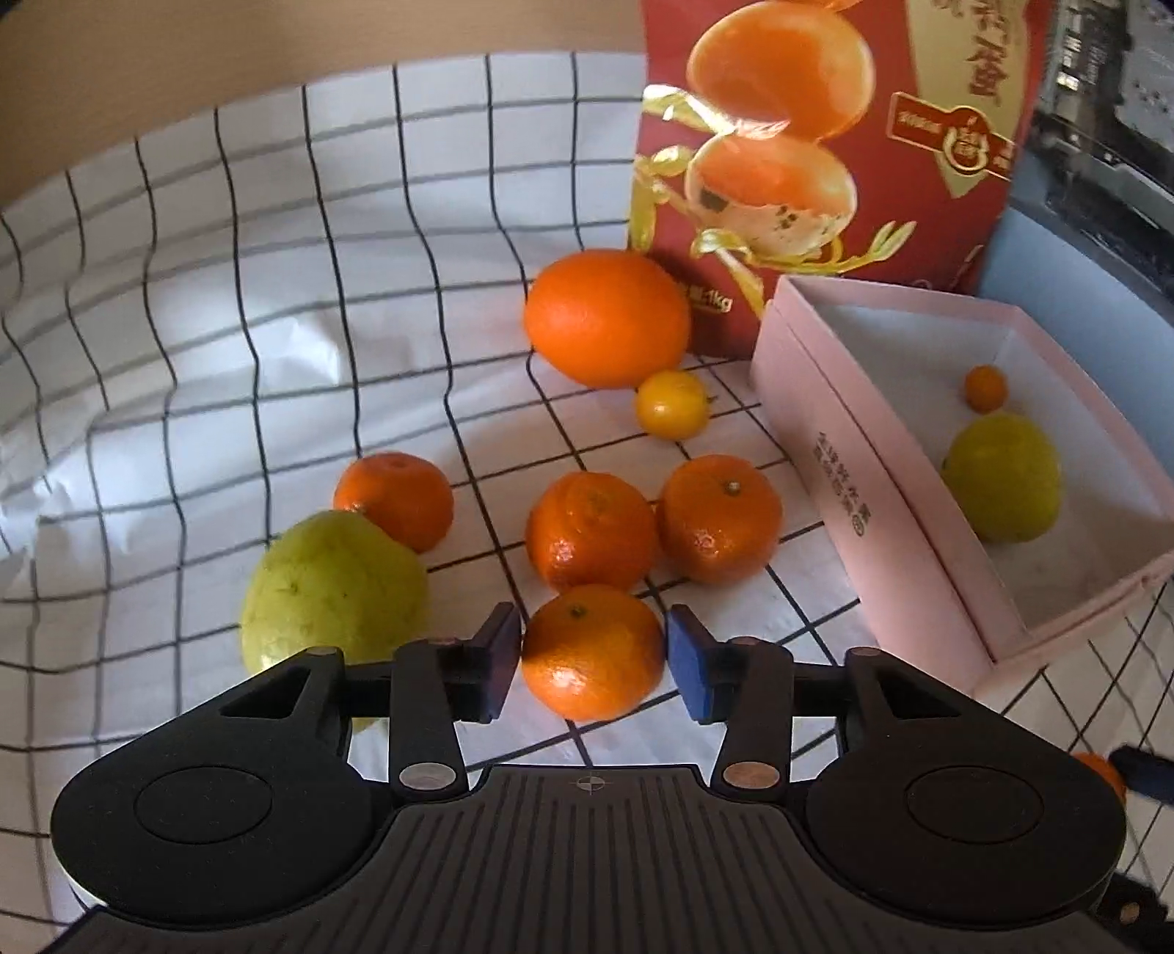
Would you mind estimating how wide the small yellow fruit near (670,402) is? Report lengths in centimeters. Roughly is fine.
3

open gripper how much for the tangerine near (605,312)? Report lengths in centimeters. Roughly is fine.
8

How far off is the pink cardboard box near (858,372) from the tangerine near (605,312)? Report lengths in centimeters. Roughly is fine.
11

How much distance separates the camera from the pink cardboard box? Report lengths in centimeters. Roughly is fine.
19

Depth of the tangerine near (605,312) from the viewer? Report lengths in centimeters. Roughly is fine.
23

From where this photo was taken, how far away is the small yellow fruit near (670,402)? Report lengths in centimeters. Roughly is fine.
23

